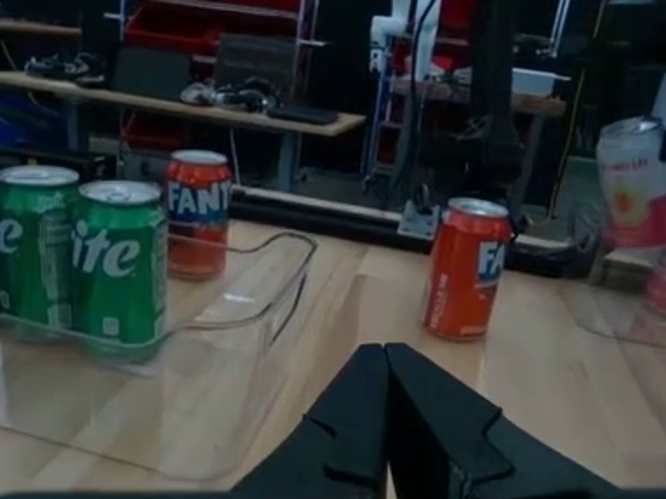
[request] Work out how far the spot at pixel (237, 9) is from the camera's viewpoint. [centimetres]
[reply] Approximately 351.7 cm.
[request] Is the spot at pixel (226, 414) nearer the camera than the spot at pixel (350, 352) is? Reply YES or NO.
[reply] YES.
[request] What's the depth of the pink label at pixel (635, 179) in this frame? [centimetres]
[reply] Approximately 54.4 cm.
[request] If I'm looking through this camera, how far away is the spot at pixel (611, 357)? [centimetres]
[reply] Approximately 53.6 cm.
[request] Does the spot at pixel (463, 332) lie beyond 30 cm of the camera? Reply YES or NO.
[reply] YES.
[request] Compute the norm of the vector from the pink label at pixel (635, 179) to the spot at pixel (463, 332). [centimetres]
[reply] Approximately 22.4 cm.
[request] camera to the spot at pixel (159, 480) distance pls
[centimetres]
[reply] Approximately 31.4 cm.
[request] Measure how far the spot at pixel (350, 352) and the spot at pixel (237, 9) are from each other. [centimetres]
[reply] Approximately 346.7 cm.
